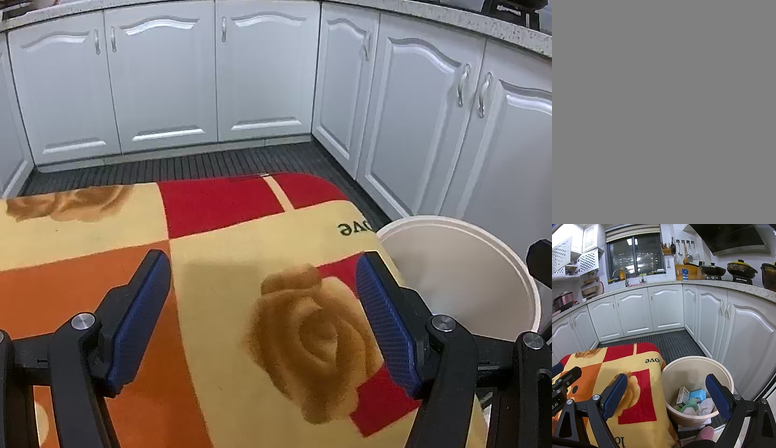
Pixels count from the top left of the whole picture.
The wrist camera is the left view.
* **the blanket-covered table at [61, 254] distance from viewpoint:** 29 centimeters
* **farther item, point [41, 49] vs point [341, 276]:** Point [41, 49]
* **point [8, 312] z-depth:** 22 centimeters
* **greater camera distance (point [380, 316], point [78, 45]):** Point [78, 45]
